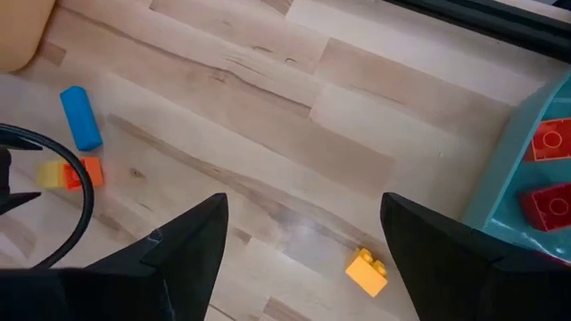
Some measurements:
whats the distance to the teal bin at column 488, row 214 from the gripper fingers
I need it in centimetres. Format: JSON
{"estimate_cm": 15.4}
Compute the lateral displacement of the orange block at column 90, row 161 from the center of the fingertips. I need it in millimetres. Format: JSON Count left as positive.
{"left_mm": 233}
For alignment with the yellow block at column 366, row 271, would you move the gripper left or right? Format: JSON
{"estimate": "right"}
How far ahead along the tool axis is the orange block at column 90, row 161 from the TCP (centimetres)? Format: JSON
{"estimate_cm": 21.1}
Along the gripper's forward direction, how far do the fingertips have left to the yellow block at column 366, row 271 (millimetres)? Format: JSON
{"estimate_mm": 101}
